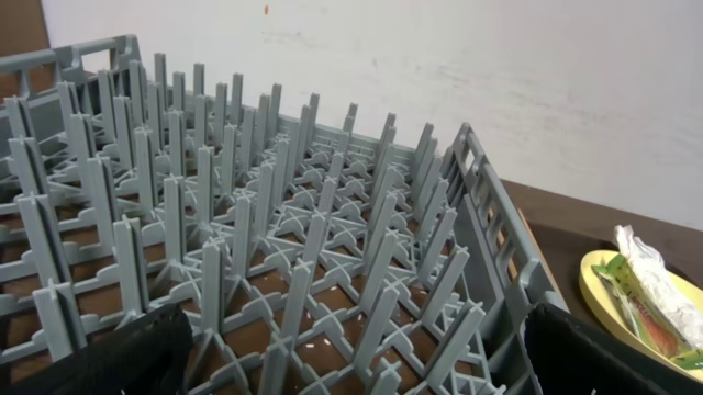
Question: Is the yellow plate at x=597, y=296 left or right of the gripper, and by how much? Report lengths in cm. Round it.
Answer: Right by 25 cm

Question: Compute the distance along the gripper's forward axis from the finger tips to the yellow plate. Report lengths in cm. Round it.
Answer: Around 21 cm

